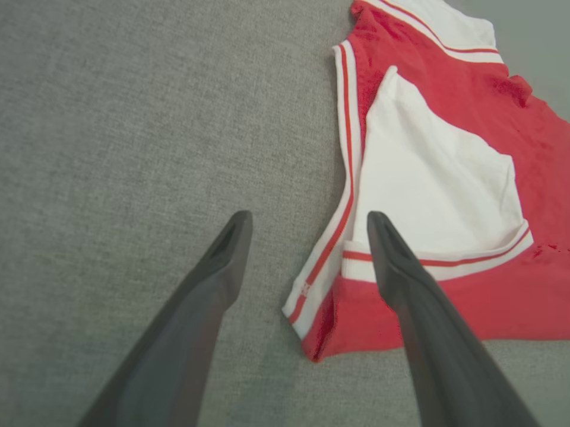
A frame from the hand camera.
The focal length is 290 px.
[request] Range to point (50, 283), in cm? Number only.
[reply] 10.5
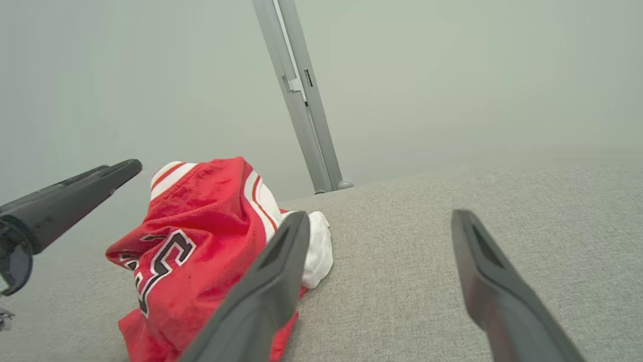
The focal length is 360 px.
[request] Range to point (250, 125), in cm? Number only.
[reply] 80.4
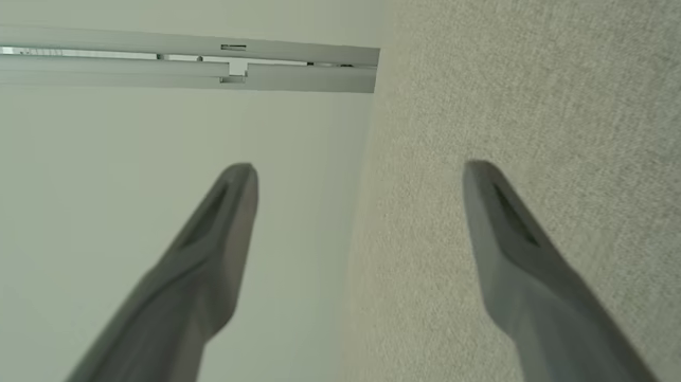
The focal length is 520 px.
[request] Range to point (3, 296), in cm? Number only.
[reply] 89.2
